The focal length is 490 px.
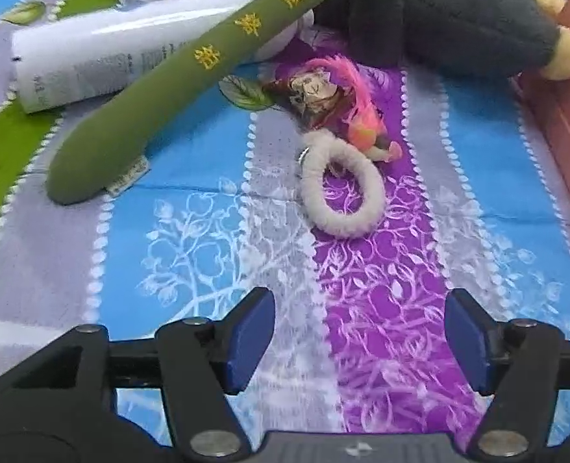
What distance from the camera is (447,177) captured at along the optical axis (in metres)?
0.341

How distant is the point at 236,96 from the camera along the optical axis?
1.117 feet

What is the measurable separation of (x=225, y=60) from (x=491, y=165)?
0.221 m

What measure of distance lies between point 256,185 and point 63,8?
0.243 metres

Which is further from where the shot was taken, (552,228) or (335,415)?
(552,228)

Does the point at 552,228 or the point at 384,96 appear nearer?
the point at 552,228

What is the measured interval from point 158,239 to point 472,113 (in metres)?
0.287

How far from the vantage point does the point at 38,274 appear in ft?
0.750

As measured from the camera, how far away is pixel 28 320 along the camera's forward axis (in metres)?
0.212

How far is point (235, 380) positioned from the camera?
98 millimetres

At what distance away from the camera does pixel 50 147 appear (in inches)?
11.39

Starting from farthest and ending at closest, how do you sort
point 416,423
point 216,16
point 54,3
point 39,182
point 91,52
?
point 54,3
point 216,16
point 91,52
point 39,182
point 416,423

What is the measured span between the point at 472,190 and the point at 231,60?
194 mm

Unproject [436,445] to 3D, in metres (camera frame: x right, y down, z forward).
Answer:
(0.019, 0.029, 0.059)

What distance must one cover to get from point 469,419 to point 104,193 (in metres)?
0.236

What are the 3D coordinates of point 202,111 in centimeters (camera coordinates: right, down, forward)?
(-5.8, -8.2, 32.7)

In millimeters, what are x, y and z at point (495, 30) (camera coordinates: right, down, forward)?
(163, -158, 333)

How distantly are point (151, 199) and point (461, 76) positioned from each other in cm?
29.7

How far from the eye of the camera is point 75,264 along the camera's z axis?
240 mm

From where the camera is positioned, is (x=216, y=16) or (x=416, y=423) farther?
(x=216, y=16)

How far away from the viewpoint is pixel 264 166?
310 millimetres

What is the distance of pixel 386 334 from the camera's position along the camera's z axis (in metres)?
0.252

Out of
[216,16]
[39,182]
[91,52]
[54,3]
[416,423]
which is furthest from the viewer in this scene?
[54,3]
